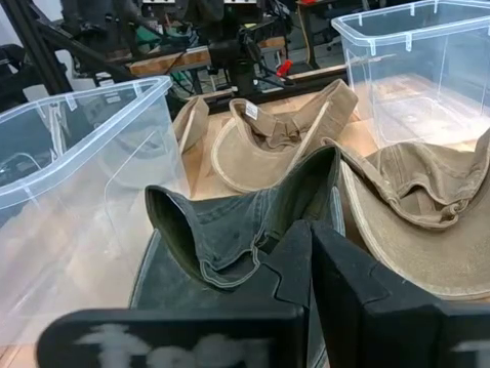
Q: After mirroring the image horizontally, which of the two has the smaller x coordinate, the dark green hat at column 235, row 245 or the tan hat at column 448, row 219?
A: The tan hat.
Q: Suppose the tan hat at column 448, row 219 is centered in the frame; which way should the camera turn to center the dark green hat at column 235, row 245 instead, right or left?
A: Left.
